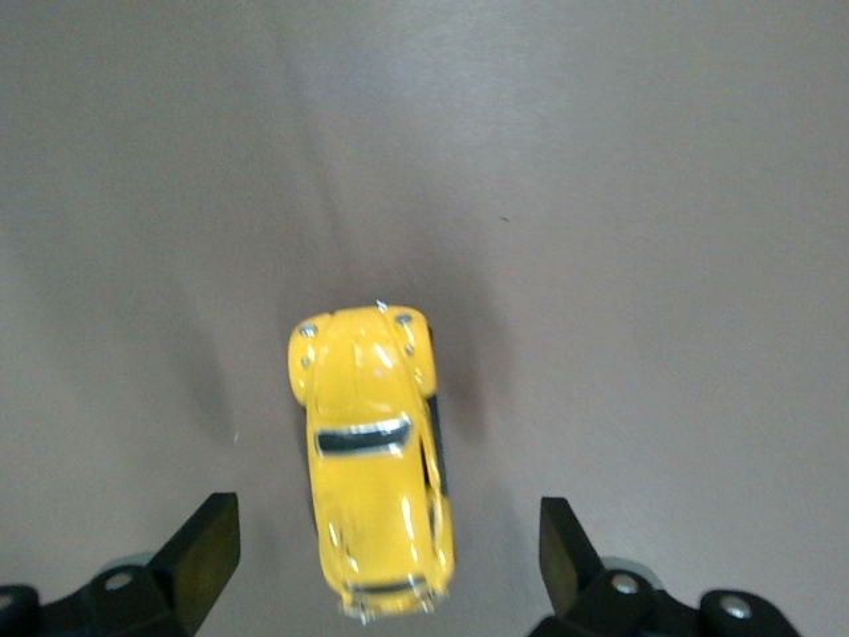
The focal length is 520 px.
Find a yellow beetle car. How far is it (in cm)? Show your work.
Pixel: (361, 361)
Edges: (310, 473), (440, 451)
Apparent size = √((440 - 310)² + (473 - 451)²) = 132 px
Physical size ≈ 4.0 cm
Distance = focal length · physical size / apparent size = 520 · 4.0 / 132 = 15.8 cm
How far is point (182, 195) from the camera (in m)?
0.174
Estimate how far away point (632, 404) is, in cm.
18.3
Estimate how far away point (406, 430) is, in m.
0.154
